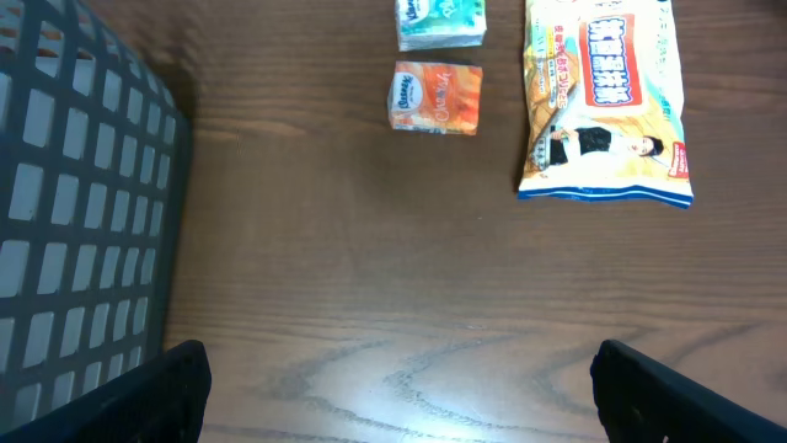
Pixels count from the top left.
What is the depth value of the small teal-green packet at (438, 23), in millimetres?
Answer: About 333 mm.
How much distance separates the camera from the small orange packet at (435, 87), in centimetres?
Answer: Looks like 33 cm.
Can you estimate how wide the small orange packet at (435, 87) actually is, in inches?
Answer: Maybe 3 in.
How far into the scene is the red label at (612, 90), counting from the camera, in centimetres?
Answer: Approximately 31 cm.
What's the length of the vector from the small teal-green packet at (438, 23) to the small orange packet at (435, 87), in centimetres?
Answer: Around 6 cm, point to point.
